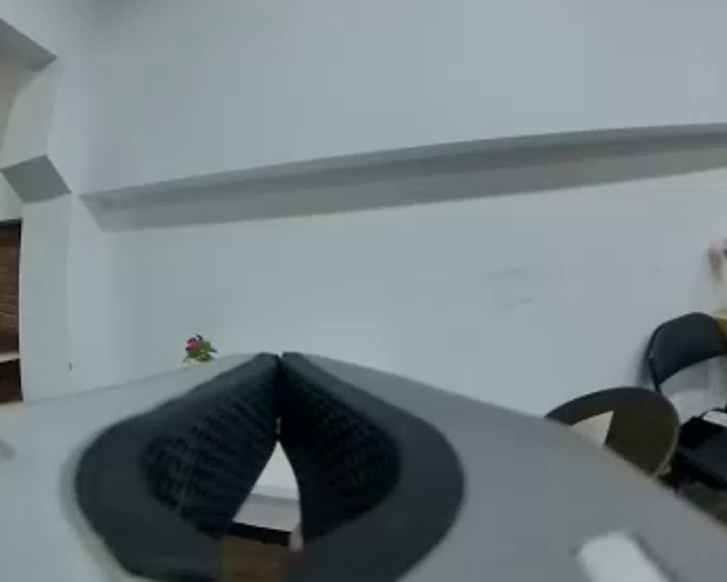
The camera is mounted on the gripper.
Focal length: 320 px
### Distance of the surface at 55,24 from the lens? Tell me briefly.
Roughly 66.1 centimeters from the viewpoint.

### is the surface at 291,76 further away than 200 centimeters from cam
Nope.

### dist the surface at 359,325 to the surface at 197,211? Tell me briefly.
My estimate is 77.7 centimeters.

